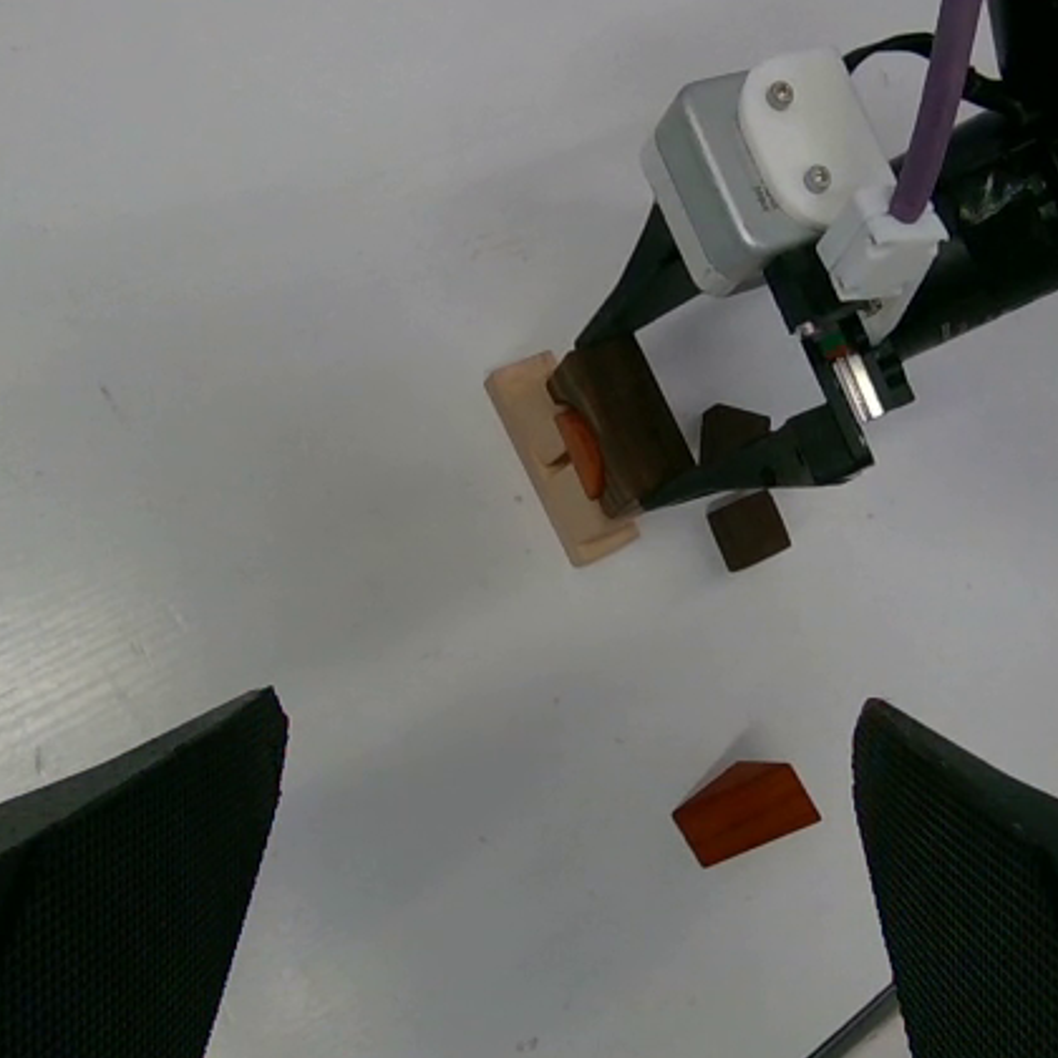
1. If your gaze crosses the photo side to side and lands on the small reddish-brown block located at (x=759, y=802) later than the tan base block located at (x=517, y=386), which edge is it heading toward, right or left?
right
2. Going sideways from the left border of the picture to the dark brown block located at (x=746, y=525), would the path cross the tan base block located at (x=517, y=386)'s horizontal position?
yes
3. Would pulling the dark brown block located at (x=746, y=525) to the right bring it closer to the centre of the photo?
no
